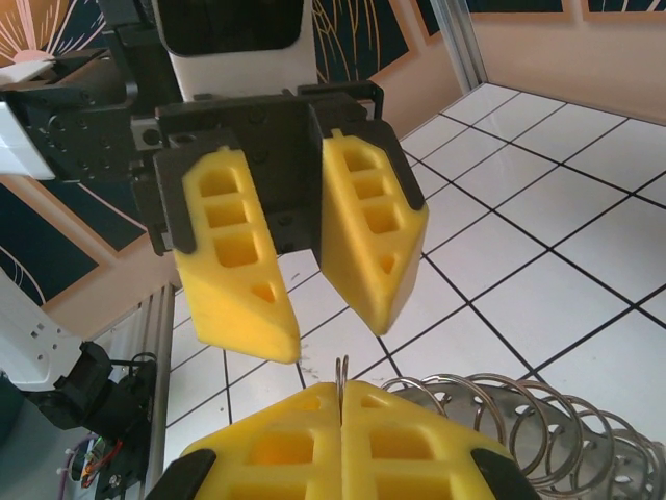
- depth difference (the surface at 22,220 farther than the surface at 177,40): 568 millimeters.
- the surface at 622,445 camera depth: 263 millimeters.
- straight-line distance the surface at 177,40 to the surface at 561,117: 581 millimeters.
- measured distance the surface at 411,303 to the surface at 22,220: 669 millimeters.
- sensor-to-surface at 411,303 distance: 468 millimeters.
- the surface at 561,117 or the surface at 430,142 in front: The surface at 561,117.
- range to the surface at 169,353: 651 millimeters.
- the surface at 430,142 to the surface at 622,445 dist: 535 millimeters.
